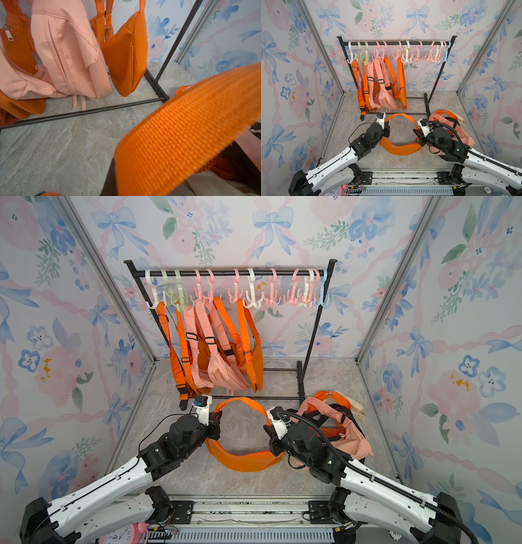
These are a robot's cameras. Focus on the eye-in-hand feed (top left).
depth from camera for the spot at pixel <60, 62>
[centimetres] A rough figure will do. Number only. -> 16
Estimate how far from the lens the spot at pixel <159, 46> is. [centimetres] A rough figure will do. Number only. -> 70
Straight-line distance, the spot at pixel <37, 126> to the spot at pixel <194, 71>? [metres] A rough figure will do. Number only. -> 0.88
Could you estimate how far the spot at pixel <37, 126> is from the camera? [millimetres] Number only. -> 283
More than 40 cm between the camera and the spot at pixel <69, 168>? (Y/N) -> N
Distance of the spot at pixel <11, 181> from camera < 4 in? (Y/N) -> N
